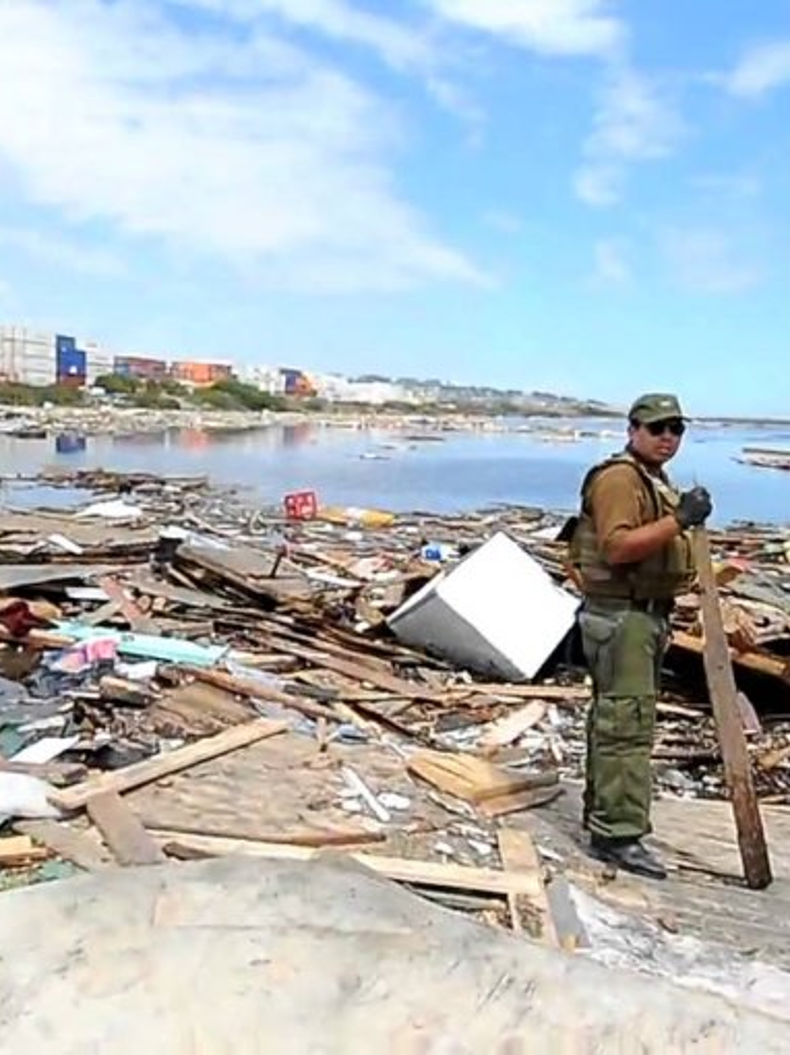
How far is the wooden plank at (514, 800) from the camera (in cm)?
519.9
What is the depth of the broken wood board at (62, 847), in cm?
434.4
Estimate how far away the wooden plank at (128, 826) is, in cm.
443.4
